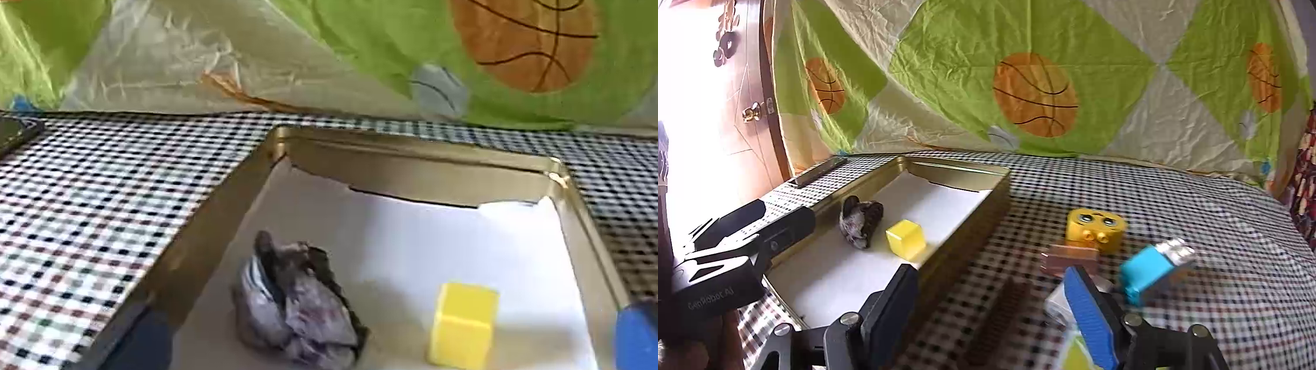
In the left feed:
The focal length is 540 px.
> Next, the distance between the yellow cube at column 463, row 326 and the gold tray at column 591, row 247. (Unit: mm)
Around 96 mm
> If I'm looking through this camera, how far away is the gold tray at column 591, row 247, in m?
Around 0.270 m
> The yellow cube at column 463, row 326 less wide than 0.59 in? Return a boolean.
False
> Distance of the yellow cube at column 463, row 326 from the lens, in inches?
Around 8.5 in
